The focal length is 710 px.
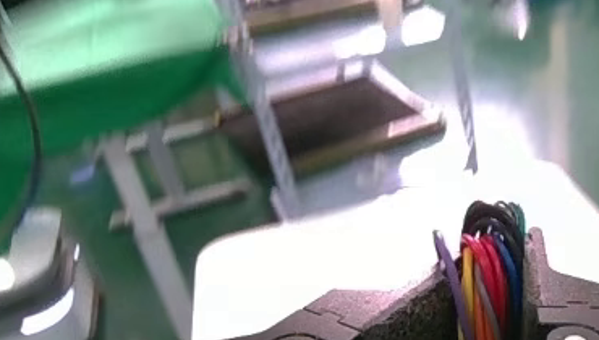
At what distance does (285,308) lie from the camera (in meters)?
0.974

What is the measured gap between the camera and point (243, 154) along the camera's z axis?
1995 millimetres

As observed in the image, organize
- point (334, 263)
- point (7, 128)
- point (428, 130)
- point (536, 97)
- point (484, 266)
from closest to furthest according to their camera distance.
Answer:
1. point (484, 266)
2. point (334, 263)
3. point (7, 128)
4. point (428, 130)
5. point (536, 97)

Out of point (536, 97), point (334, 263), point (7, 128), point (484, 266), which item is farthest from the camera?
point (536, 97)

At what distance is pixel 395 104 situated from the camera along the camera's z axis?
205.8 cm

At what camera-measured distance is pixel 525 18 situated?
4015 mm

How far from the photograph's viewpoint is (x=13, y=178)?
1.813 meters

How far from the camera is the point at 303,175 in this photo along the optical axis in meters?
1.908

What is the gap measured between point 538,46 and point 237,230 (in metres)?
1.947

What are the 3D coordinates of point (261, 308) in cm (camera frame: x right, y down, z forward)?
(-4.9, 19.0, 98.8)

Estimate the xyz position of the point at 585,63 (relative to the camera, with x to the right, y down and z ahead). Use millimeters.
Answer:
(1359, -519, 3245)

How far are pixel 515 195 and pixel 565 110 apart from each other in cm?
195.4

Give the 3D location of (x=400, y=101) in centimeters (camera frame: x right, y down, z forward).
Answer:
(30.0, -20.1, 208.1)

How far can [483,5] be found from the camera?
14.402 ft

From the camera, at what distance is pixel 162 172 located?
9.395ft

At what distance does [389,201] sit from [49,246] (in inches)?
48.18

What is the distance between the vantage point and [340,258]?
1052 millimetres

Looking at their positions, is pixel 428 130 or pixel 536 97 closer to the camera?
pixel 428 130

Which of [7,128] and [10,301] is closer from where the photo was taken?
[7,128]

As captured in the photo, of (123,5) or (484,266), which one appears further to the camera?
(123,5)

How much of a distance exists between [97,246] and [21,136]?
4.157ft

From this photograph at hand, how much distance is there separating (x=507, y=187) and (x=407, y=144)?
2.643 ft

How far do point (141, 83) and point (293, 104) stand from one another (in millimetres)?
785
